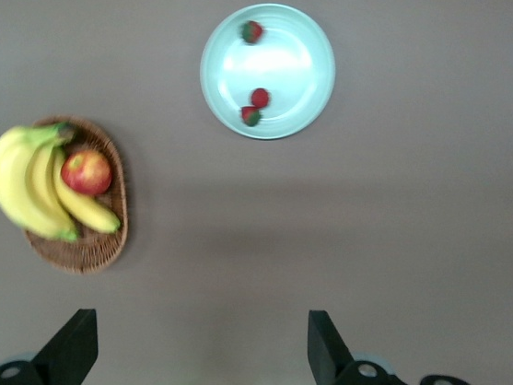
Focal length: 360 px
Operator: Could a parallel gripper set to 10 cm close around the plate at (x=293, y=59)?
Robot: no
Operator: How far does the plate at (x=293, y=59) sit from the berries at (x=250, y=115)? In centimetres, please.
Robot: 10.7 cm
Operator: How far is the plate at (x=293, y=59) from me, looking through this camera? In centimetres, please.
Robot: 54.4 cm
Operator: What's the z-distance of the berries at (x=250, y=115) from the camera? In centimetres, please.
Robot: 55.2 cm
